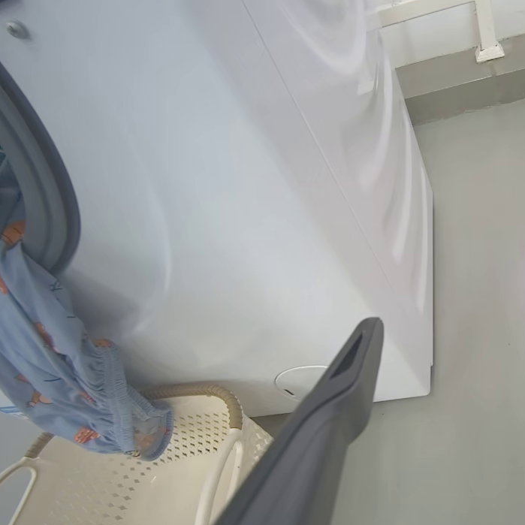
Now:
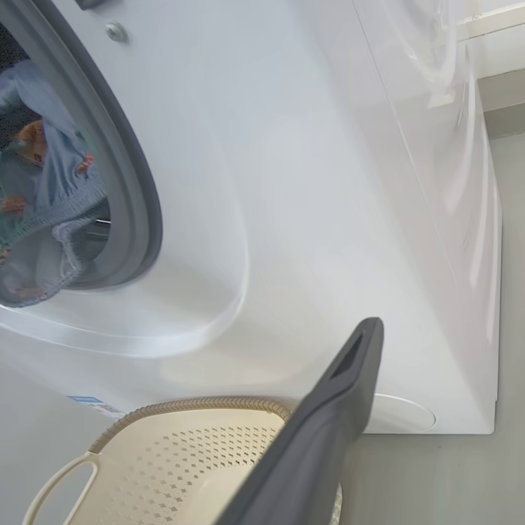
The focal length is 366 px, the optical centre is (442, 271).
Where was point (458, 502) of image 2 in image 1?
[400, 456]
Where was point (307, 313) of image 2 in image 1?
[233, 289]
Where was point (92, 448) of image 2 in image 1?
[28, 453]
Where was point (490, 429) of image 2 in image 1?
[425, 391]
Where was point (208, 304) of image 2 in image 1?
[134, 291]
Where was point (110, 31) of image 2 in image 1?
[10, 28]
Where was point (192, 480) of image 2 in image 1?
[139, 477]
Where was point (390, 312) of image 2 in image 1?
[312, 280]
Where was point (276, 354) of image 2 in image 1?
[209, 335]
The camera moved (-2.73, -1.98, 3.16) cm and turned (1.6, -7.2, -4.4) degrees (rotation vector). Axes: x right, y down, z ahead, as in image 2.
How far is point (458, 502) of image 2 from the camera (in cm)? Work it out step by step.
In image 1: (400, 456)
Lens distortion: small
Corrected for the turn = (400, 456) rotated by (-1.6, 7.2, 4.4) degrees = (431, 465)
Disparity in y = 465 - 502 = -37 px
Pixels from centre = 465 - 271 = 194 px
Depth = (focal length × move down - pixels from centre × move ahead) / disparity = (366 × (-1.98) - 194 × 3.16) / (-37) = (-724.68 - 613.04) / (-37) = -1337.72 / (-37) = 36.2 cm
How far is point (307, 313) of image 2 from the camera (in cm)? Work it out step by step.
In image 1: (233, 289)
Lens distortion: small
Corrected for the turn = (233, 289) rotated by (-1.6, 7.2, 4.4) degrees = (289, 284)
Disparity in y = 284 - 313 = -29 px
Pixels from centre = 284 - 271 = 13 px
Depth = (focal length × move down - pixels from centre × move ahead) / disparity = (366 × (-1.98) - 13 × 3.16) / (-29) = (-724.68 - 41.08) / (-29) = -765.76 / (-29) = 26.4 cm
